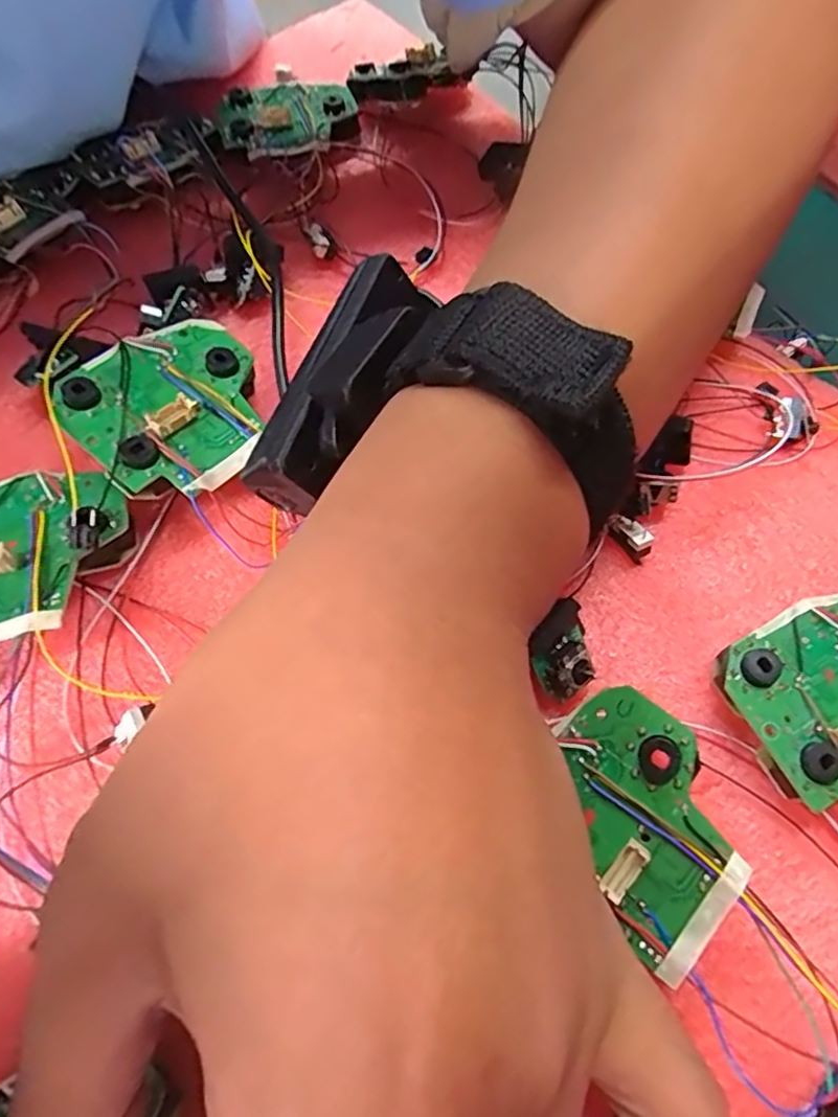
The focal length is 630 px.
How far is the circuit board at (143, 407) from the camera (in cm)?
18.2
